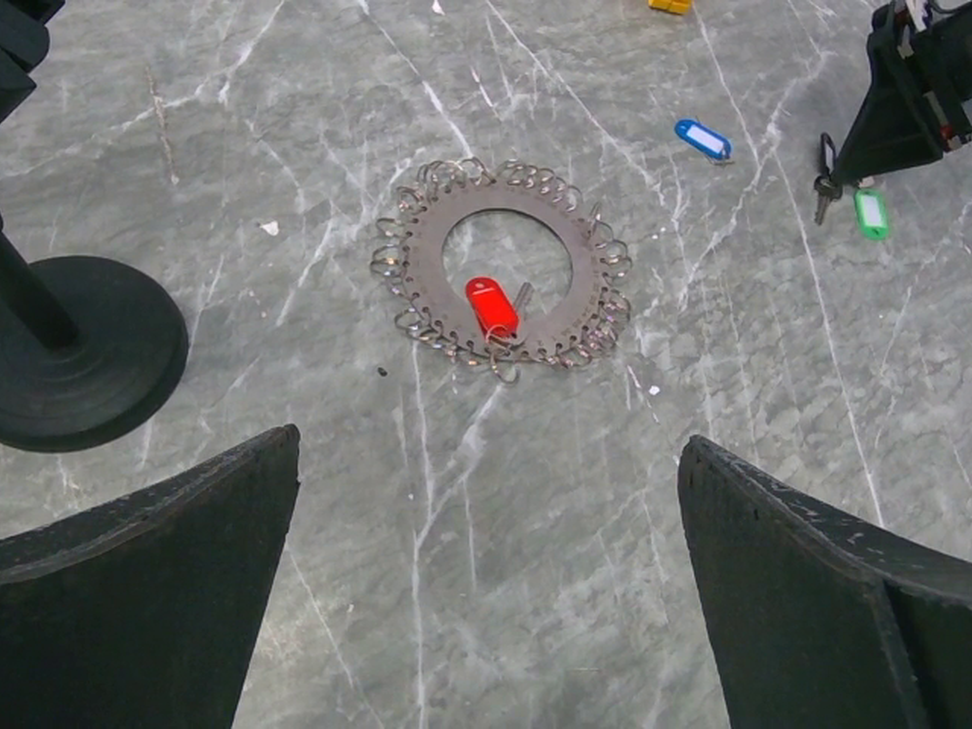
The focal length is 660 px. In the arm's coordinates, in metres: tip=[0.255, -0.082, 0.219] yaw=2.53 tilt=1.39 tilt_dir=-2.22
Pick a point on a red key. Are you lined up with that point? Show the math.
Red key: pixel (498, 318)
Where the gripper would land, going straight down: (415, 596)
Error right in the picture ≈ 0.037 m
Error up in the picture ≈ 0.163 m
Picture right, in the arm's axes = (cos(yaw), sin(yaw)) = (cos(2.53), sin(2.53)) = (-0.819, 0.574)
Picture up, in the arm's axes = (-sin(yaw), cos(yaw)) = (-0.574, -0.819)
Move = error right × picture right + error up × picture up = 0.037 × (-0.819, 0.574) + 0.163 × (-0.574, -0.819) = (-0.124, -0.112) m
Goal = tip + move = (0.255, -0.082) + (-0.124, -0.112) = (0.131, -0.194) m
Distance to move = √((-0.124)² + (-0.112)²) = 0.167 m
Lined up (within 0.02 m)? 0.167 ≥ 0.02, so no
